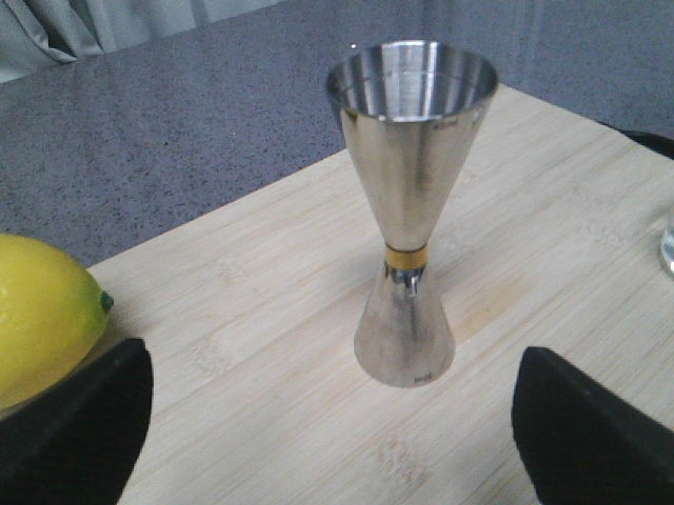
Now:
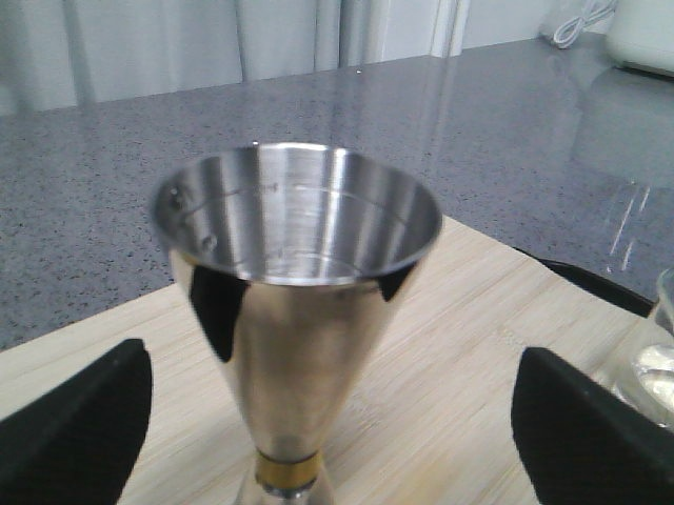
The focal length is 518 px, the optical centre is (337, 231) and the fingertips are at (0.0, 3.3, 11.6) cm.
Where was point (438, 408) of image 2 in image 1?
[517, 248]
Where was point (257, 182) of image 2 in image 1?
[381, 71]
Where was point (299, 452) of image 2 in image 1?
[412, 244]
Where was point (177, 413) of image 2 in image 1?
[322, 253]
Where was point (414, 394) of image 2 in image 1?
[498, 238]
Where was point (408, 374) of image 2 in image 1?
[493, 225]
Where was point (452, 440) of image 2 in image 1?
[528, 267]
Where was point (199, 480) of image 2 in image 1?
[342, 292]
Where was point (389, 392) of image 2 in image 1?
[477, 238]
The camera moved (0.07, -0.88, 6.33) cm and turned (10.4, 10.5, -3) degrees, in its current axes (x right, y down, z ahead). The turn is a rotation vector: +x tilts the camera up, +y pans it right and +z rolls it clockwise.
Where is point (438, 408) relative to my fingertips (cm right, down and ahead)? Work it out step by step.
Match in image 1: (517, 248)
Lens distortion: small
Corrected for the turn = (517, 248) rotated by (-10.4, -10.5, 3) degrees = (415, 348)
Shift in y = 348 - 408 = -60 px
Pixels from centre = 348 - 231 = 117 px
Depth = (focal length * move down - pixels from centre * move ahead) / shift = (518 * (-0.88) - 117 * 6.33) / (-60) = (-455.84 - 740.61) / (-60) = -1196.45 / (-60) = 19.9 cm
Right of the camera = (x - centre x) * depth / focal length = (438 - 337) * 19.9 / 518 = 3.9 cm
Down from the camera = (y - centre y) * depth / focal length = (408 - 231) * 19.9 / 518 = 6.8 cm
From the fingertips = (right, down, depth) - fingertips = (3.9, 6.8, 19.9) - (0.0, 3.3, 11.6) = (3.9, 3.5, 8.3) cm
Between the fingers? no
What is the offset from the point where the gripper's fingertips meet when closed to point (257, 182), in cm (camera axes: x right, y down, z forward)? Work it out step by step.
Match in image 1: (381, 71)
Lens distortion: small
Corrected for the turn = (381, 71) rotated by (-10.4, -10.5, 3) degrees = (291, 170)
Shift in x = 291 - 257 = 34 px
Pixels from centre = 291 - 337 = -46 px
Depth = (focal length * move right - pixels from centre * move ahead) / shift = (518 * 0.07 - (-46) * 6.33) / 34 = (36.26 - (-291.18)) / 34 = 327.44 / 34 = 9.6 cm
Right of the camera = (x - centre x) * depth / focal length = (257 - 337) * 9.6 / 518 = -1.5 cm
Down from the camera = (y - centre y) * depth / focal length = (182 - 231) * 9.6 / 518 = -0.9 cm
From the fingertips = (right, down, depth) - fingertips = (-1.5, -0.9, 9.6) - (0.0, 3.3, 11.6) = (-1.5, -4.2, -2.0) cm
Between the fingers? no
